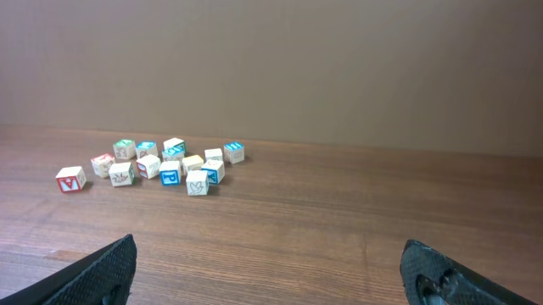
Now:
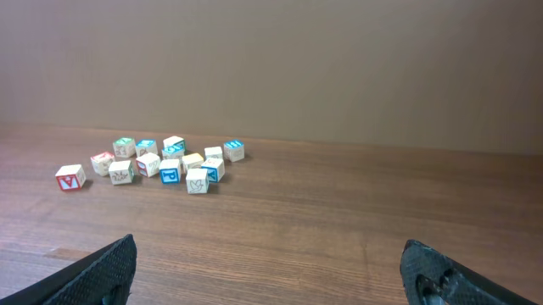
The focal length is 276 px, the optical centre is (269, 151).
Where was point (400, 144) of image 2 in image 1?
[399, 146]
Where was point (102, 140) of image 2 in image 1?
[102, 141]
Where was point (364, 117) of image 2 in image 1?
[364, 119]
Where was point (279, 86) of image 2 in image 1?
[279, 88]
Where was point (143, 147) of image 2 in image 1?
[144, 149]
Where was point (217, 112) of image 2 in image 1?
[217, 114]
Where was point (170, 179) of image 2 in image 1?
[171, 180]
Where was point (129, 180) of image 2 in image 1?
[129, 182]
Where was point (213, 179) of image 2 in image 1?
[213, 181]
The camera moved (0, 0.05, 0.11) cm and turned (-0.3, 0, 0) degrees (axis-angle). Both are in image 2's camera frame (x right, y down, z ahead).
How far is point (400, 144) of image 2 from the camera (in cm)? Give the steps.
In image 1: (399, 146)
Lens distortion: small
Corrected for the turn = (399, 146) rotated by (0.3, 0, 0) degrees = (399, 145)
Parallax in x = 399 - 400 = -1 px, too small to triangulate
Depth by eye ≈ 59.7 cm
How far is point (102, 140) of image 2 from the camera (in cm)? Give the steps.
In image 1: (102, 141)
Lens distortion: small
Corrected for the turn = (102, 141) rotated by (0.3, 0, 0) degrees = (102, 140)
Parallax in x = 102 - 102 = 0 px, too small to triangulate
Depth by eye ≈ 62.5 cm
